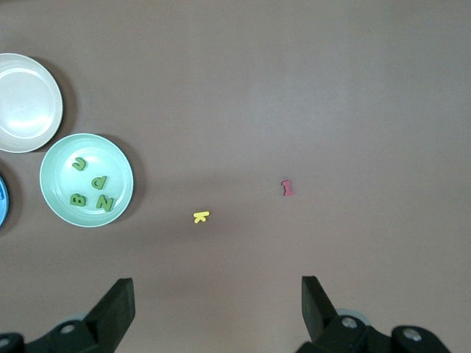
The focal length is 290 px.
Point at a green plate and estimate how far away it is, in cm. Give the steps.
Location: (85, 173)
Edges: (40, 180), (132, 180)
Span in pixels = 132 - 40 = 92 px
True span: about 19.5 cm
Depth = focal length * true span / span in pixels = 290 * 19.5 / 92 = 61.5 cm
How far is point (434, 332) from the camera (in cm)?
64.4
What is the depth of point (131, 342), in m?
0.663
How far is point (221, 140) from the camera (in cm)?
60.0
